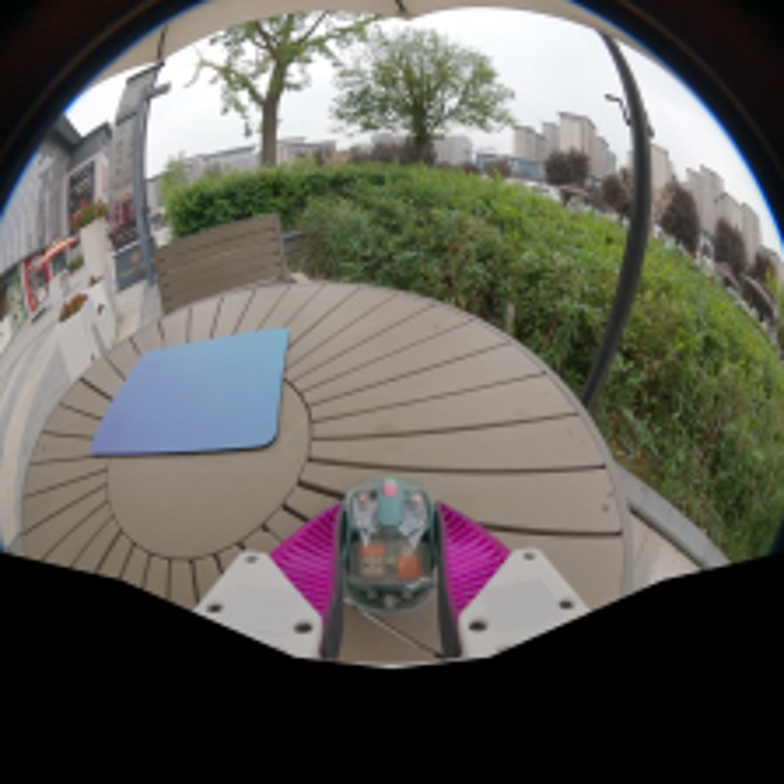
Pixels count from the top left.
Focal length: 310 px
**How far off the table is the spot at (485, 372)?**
0.0 centimeters

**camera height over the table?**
20.3 centimeters

